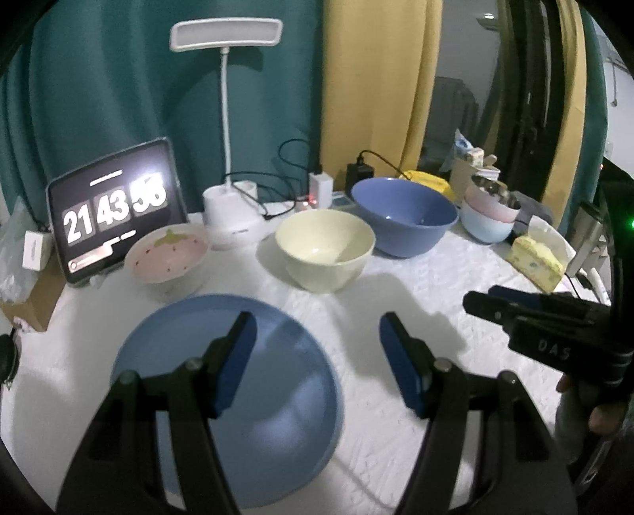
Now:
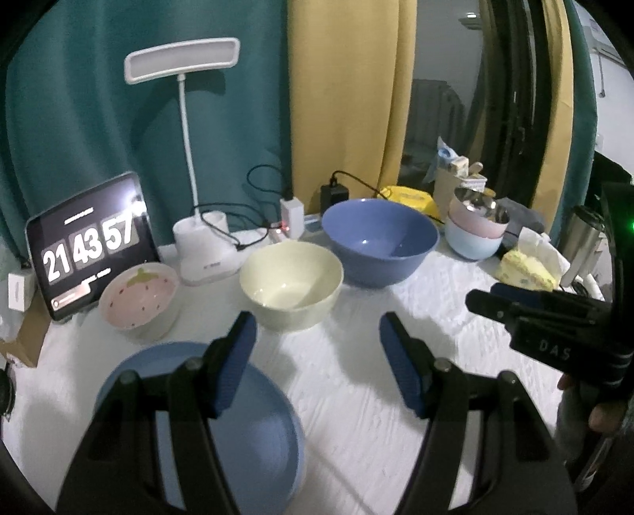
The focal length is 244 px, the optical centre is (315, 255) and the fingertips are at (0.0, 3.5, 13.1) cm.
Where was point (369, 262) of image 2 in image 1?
[397, 230]
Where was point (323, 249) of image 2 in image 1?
[354, 217]
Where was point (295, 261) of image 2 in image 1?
[325, 228]
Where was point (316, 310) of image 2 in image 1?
[348, 271]
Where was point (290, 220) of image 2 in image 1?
[319, 192]
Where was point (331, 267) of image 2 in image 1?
[361, 234]
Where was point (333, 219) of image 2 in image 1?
[362, 191]
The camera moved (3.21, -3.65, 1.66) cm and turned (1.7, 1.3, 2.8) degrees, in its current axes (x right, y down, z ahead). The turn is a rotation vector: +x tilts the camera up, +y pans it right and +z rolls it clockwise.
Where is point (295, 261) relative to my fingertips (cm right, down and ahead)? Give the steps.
In image 1: (325, 228)
Lens distortion: small
With the camera's turn undone = (325, 228) rotated by (-1.7, -1.3, -2.8) degrees = (318, 235)
Disparity in y = 235 - 261 = -26 px
Pixels from centre = 235 - 255 = -20 px
Depth = (focal length · move down - pixels from centre · move ahead) / disparity = (244 · (-3.65) - (-20) · 1.66) / (-26) = (-890.6 - (-33.2)) / (-26) = -857.4 / (-26) = 33.0 cm
Right of the camera = (x - centre x) · depth / focal length = (295 - 315) · 33.0 / 244 = -2.7 cm
Down from the camera = (y - centre y) · depth / focal length = (261 - 255) · 33.0 / 244 = 0.8 cm
Offset = (right, down, depth) - fingertips = (-2.7, 0.8, 33.0) - (0.0, 3.5, 13.1) = (-2.7, -2.7, 19.9) cm
Would closing now pinch that exact spot? no
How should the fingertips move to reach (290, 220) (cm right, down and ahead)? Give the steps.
In image 1: (319, 192)
Lens distortion: small
With the camera's turn undone = (319, 192) rotated by (-1.7, -1.3, -2.8) degrees = (311, 200)
Disparity in x = 311 - 290 = 21 px
Pixels from centre = 311 - 315 = -4 px
Depth = (focal length · move right - pixels from centre · move ahead) / disparity = (244 · 3.21 - (-4) · 1.66) / 21 = (783.24 - (-6.64)) / 21 = 789.88 / 21 = 37.6 cm
Right of the camera ≈ -3.9 cm
Down from the camera ≈ -5.6 cm
Offset = (right, down, depth) - fingertips = (-3.9, -5.6, 37.6) - (0.0, 3.5, 13.1) = (-3.9, -9.1, 24.5) cm
Would closing now pinch that exact spot? no
